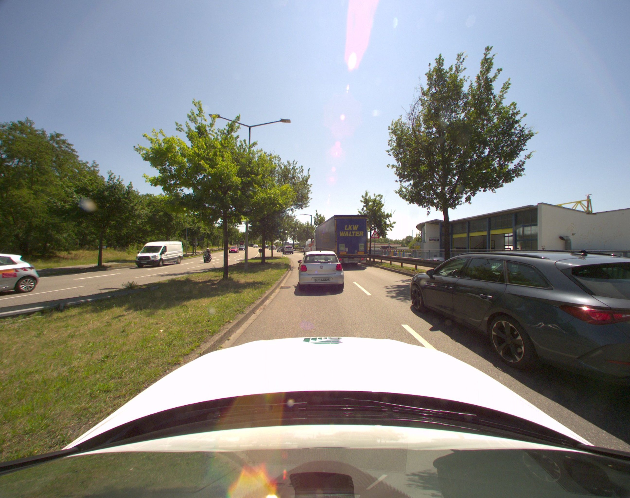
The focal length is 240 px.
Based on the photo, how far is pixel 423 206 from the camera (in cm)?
1263

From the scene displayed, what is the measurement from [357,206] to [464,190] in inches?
450

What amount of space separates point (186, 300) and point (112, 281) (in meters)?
9.11

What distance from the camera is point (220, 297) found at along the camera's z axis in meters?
6.96

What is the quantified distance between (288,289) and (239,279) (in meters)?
3.28

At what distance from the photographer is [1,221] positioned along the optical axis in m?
20.4

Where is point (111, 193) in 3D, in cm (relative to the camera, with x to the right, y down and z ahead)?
(-1753, -450, 1987)

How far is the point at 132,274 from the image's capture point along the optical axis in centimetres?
1593

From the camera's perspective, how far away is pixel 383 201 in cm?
2239

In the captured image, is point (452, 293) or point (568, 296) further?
point (452, 293)

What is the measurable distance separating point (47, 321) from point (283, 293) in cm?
549

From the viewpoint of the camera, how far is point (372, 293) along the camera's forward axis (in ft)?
26.0

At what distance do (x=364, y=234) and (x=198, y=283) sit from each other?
12.1 m

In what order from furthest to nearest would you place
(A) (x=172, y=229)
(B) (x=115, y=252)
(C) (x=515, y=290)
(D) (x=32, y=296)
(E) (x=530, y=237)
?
(B) (x=115, y=252)
(A) (x=172, y=229)
(E) (x=530, y=237)
(D) (x=32, y=296)
(C) (x=515, y=290)

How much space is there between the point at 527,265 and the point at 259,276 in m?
10.6

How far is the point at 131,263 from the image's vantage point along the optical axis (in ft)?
79.3

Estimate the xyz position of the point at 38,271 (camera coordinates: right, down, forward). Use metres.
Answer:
(-11.37, 0.96, 9.53)

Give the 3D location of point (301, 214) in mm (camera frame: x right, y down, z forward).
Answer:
(-4162, -7436, 53294)

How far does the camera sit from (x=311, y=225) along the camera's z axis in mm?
54043

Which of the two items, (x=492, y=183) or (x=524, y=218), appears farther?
(x=524, y=218)

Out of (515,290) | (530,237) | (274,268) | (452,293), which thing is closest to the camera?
(515,290)

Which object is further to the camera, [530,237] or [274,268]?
[530,237]

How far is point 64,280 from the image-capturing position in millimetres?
13275
